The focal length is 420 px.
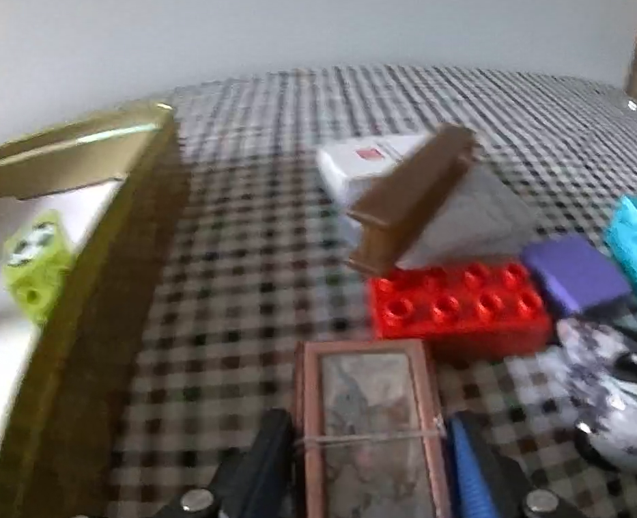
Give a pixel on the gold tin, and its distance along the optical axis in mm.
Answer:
(61, 286), 105 mm

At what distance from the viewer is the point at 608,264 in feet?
0.484

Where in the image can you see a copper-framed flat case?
[375,454]

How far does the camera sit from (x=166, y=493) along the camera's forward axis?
0.108m

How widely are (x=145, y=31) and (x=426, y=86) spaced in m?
0.297

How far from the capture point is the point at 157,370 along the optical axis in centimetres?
14.4

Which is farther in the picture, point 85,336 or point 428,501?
point 85,336

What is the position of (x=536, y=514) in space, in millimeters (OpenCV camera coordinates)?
(42, 49, 61)

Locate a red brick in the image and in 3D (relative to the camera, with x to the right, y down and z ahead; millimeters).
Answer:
(460, 309), at (46, 16, 130)

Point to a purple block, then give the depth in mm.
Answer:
(575, 272), 145 mm

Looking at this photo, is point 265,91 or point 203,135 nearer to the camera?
point 203,135

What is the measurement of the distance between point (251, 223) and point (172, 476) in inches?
5.02

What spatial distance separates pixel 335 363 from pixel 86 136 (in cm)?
20.5

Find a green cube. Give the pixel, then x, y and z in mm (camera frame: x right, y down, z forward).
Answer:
(33,264), at (-113, -2, 138)

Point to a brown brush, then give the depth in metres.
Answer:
(415,193), 0.132 metres

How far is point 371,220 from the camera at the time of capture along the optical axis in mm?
122

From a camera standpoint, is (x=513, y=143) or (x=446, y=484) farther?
(x=513, y=143)

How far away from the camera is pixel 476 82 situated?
1.286 ft

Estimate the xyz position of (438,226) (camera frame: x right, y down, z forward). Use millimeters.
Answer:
(47, -13, 160)

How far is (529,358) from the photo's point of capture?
0.138 metres

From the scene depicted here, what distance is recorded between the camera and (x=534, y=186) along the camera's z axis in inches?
9.04

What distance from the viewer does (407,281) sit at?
0.138 meters

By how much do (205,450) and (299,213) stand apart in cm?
12.6
